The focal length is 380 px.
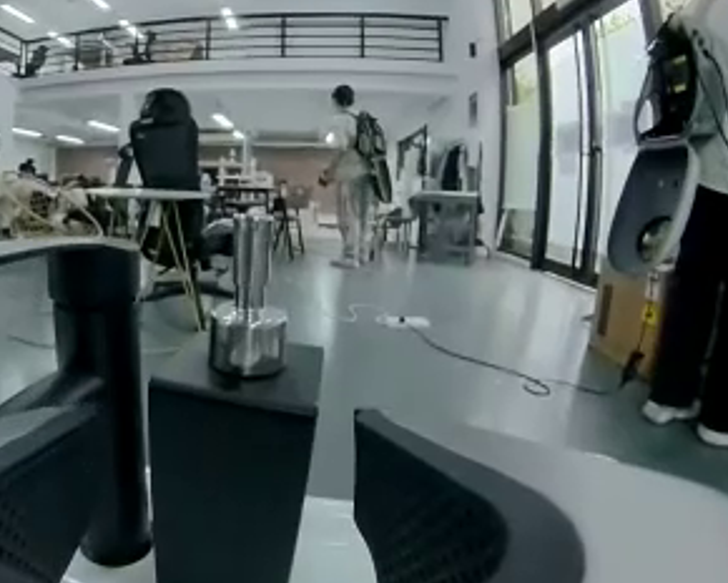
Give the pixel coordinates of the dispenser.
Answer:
(237, 458)

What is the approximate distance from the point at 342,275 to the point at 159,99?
2.145 meters

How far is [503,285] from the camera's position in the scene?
132.60 inches

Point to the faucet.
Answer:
(101, 385)

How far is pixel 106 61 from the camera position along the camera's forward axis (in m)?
4.554

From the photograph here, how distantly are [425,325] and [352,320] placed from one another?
0.392 m

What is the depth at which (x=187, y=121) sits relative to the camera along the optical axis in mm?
1355

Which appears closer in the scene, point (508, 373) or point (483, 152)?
point (508, 373)

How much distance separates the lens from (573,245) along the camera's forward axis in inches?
144.03

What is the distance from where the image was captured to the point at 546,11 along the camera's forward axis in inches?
133.30

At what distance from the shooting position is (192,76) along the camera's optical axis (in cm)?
464.4

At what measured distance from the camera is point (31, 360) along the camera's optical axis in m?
1.089

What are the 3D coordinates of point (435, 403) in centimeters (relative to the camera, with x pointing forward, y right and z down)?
(138.1, 25.4, 38.4)

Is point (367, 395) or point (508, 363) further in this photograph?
point (508, 363)

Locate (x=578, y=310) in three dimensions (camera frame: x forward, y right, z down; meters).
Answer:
(2.719, 1.500, 0.159)

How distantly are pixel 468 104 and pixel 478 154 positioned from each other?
31.69 inches

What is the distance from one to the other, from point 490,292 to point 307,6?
5.044 m

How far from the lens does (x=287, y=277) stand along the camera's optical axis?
9.586ft

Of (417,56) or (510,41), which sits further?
(417,56)
